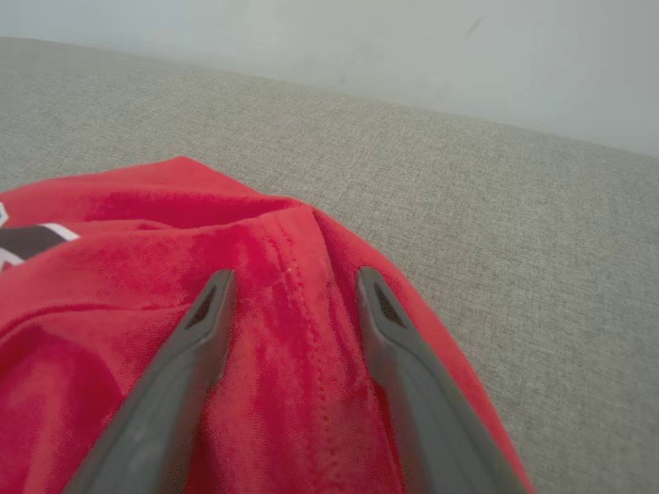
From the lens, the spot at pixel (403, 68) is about 35.9 centimetres away.
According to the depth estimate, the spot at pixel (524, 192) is 15.8 centimetres from the camera.
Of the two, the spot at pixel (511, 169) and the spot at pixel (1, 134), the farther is the spot at pixel (1, 134).
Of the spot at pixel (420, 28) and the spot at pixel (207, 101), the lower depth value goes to the spot at pixel (207, 101).
